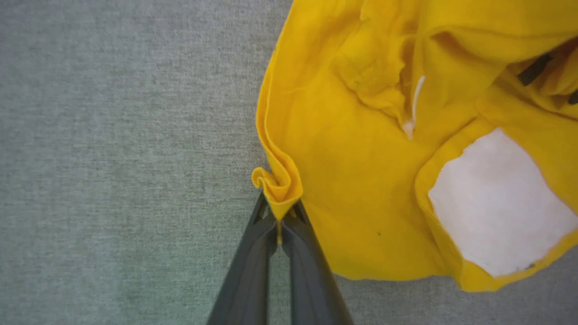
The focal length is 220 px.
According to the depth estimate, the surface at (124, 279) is 0.094 metres from the camera.
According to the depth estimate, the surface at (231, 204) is 0.099 metres from the camera.
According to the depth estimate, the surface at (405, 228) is 0.100 metres from the camera.
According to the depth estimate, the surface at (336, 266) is 0.097 metres from the camera.
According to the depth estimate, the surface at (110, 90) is 0.099 metres from the camera.
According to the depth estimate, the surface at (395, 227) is 0.100 metres from the camera.
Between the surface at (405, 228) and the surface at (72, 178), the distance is 0.150 metres.
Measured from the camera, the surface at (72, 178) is 0.094 metres away.
